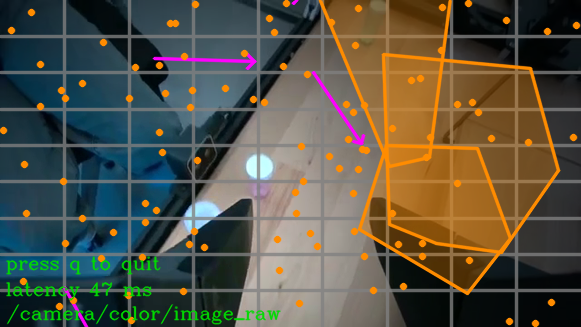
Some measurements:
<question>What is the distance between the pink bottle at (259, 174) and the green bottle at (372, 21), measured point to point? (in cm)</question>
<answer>30.9 centimetres</answer>
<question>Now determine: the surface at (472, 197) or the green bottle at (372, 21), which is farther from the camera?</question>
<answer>the green bottle at (372, 21)</answer>
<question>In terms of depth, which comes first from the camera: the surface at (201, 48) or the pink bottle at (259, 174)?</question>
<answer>the pink bottle at (259, 174)</answer>
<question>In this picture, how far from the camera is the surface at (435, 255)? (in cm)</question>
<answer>7.2 centimetres</answer>
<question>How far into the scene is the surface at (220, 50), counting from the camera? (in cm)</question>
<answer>149.9 centimetres</answer>
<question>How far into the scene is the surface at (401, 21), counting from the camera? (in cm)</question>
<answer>51.1 centimetres</answer>
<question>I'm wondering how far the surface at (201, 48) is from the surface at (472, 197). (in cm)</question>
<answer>147.8 centimetres</answer>
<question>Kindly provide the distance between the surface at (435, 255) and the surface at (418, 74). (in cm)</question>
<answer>44.6 centimetres</answer>
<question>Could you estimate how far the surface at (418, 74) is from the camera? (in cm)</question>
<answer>45.4 centimetres</answer>
